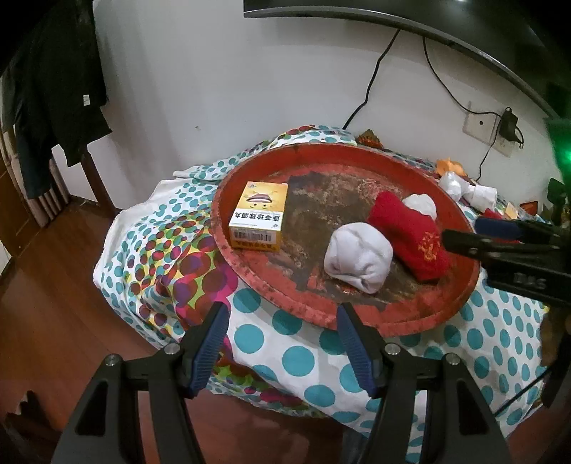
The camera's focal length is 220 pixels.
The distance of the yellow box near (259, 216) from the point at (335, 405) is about 18.3 cm.
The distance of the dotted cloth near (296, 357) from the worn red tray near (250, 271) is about 7.4 cm.
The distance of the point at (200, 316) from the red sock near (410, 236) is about 21.4 cm.
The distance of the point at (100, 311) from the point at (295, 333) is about 111.1 cm.
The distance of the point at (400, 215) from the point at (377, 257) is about 6.7 cm.
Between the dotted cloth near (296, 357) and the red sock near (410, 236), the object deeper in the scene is the red sock.
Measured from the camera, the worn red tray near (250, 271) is 15.9 cm away.
